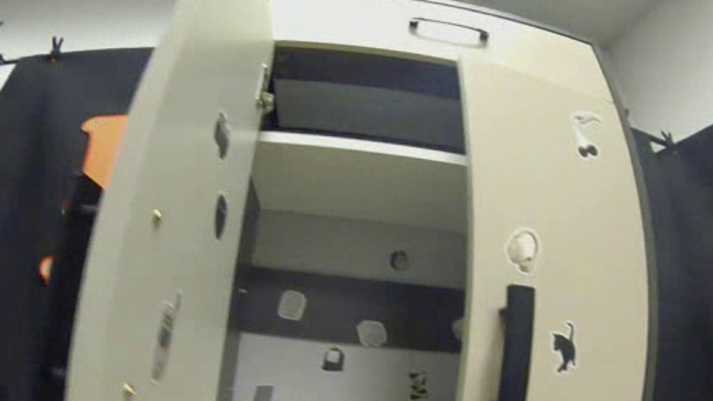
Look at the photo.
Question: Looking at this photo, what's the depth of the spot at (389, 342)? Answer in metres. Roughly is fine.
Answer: approximately 0.66 meters

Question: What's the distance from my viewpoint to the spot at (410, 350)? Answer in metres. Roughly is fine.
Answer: approximately 0.66 meters

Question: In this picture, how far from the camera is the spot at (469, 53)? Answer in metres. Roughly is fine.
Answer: approximately 0.57 meters

